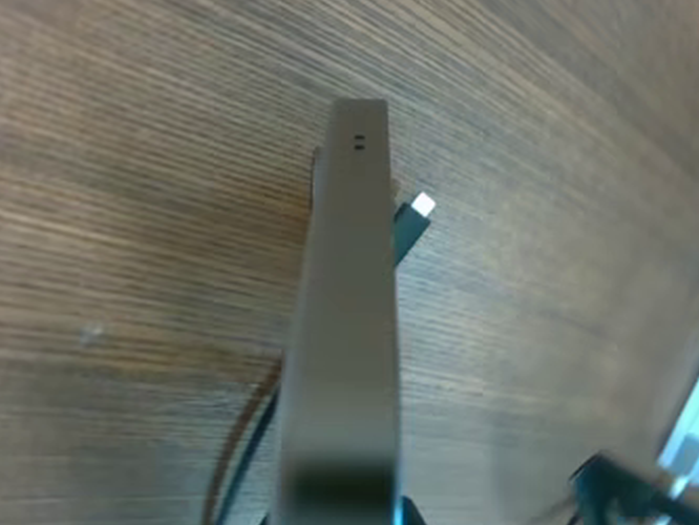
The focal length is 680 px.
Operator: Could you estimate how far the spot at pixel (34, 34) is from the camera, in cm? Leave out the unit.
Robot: 16.6
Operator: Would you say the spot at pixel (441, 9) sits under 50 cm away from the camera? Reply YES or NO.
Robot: YES
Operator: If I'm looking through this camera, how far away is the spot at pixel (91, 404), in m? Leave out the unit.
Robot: 0.204
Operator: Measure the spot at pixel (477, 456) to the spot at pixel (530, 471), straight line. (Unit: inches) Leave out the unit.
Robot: 2.2
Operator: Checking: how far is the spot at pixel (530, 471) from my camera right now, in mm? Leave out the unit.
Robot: 372
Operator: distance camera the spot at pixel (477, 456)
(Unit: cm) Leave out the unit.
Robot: 33.6
